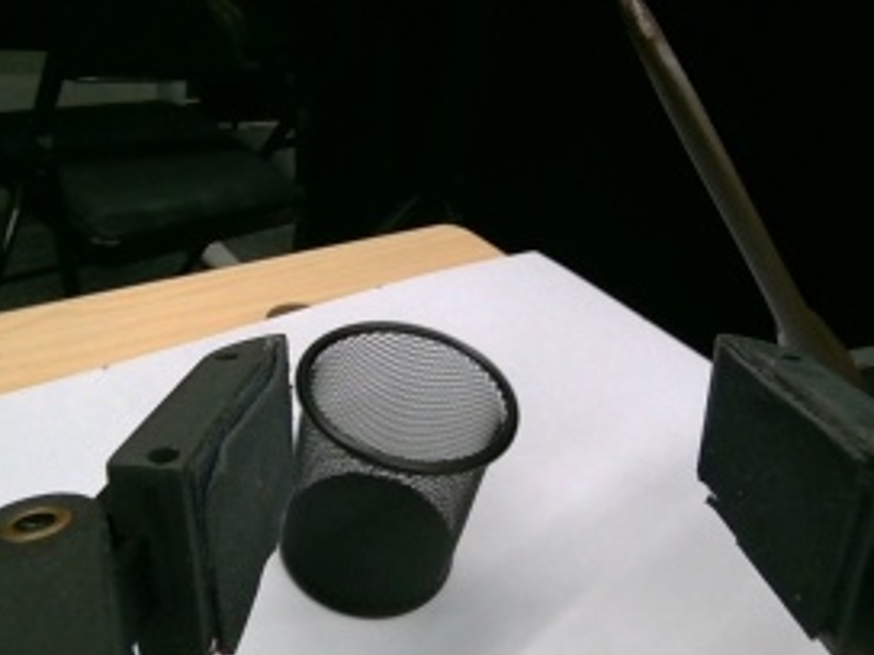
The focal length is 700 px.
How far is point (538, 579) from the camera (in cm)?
34.7
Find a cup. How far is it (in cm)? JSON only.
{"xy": [406, 428], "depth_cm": 32.5}
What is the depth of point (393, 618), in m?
0.310
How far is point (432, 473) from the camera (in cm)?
24.9
